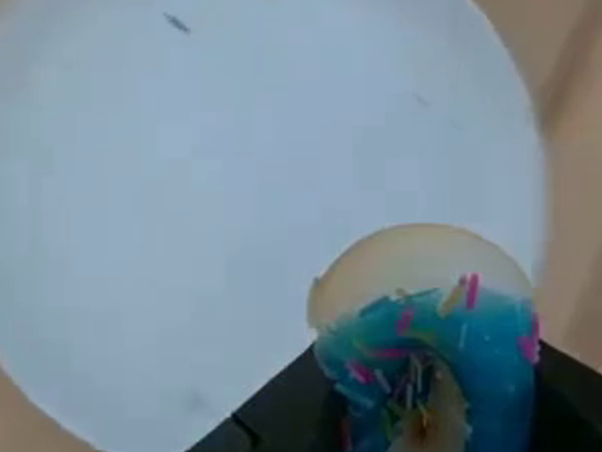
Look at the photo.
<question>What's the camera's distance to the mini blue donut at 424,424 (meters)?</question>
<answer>0.087 m</answer>
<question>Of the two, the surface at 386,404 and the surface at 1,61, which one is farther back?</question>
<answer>the surface at 1,61</answer>
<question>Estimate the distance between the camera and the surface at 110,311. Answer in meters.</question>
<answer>0.224 m</answer>
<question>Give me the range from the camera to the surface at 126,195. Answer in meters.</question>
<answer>0.231 m</answer>
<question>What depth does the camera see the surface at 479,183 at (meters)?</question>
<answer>0.238 m</answer>
